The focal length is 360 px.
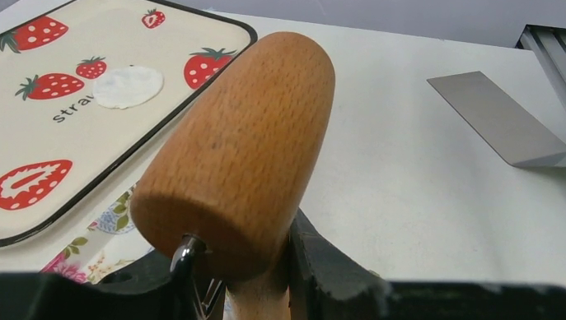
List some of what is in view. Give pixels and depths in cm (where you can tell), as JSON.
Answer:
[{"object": "brown wooden roller", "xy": [240, 155]}, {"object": "shiny spatula blade", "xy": [499, 122], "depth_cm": 36.3}]

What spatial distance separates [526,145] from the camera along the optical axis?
1.122ft

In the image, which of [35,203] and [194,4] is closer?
[35,203]

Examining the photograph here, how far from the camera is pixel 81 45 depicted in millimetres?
417

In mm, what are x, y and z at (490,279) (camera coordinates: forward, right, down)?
(246, 143, 82)

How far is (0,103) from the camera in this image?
33.9cm

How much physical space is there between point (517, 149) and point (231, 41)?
0.33 metres

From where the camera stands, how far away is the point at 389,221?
27.4 cm

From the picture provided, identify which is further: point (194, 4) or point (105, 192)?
point (194, 4)

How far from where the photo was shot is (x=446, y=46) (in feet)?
1.52

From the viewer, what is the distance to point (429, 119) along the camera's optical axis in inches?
14.22

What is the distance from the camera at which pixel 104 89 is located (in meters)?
0.36

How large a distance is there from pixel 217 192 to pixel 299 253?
0.04 meters

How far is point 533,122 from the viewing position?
0.36 m

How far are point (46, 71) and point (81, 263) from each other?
0.831 feet

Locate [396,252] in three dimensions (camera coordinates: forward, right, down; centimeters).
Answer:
(25.6, 8.1, 6.7)

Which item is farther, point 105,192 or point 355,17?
point 355,17

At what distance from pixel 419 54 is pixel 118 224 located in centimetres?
38.8
